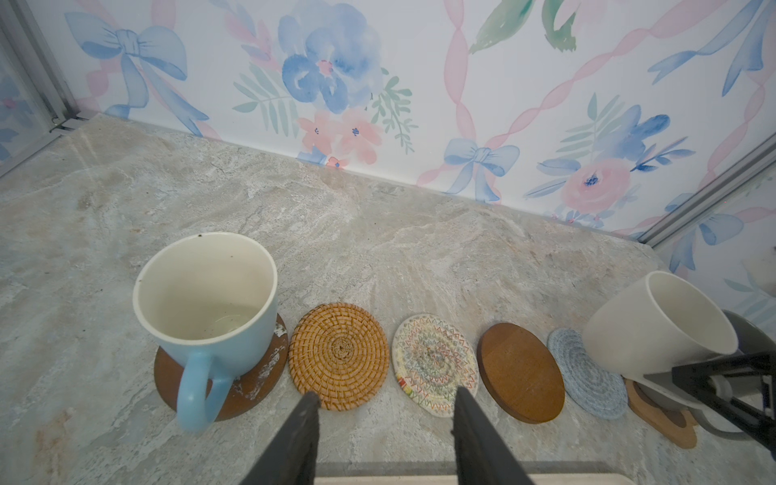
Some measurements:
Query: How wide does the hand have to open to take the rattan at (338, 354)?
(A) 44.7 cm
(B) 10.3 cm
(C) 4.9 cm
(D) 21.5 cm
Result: (B)
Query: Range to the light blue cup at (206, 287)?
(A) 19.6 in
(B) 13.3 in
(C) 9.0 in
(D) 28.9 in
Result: (C)
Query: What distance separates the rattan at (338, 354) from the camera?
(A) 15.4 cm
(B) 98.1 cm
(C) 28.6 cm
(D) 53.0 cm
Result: (C)
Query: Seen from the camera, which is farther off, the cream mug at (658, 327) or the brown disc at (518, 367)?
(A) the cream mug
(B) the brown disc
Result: (B)
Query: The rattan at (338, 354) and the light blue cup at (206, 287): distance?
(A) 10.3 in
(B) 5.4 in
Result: (B)
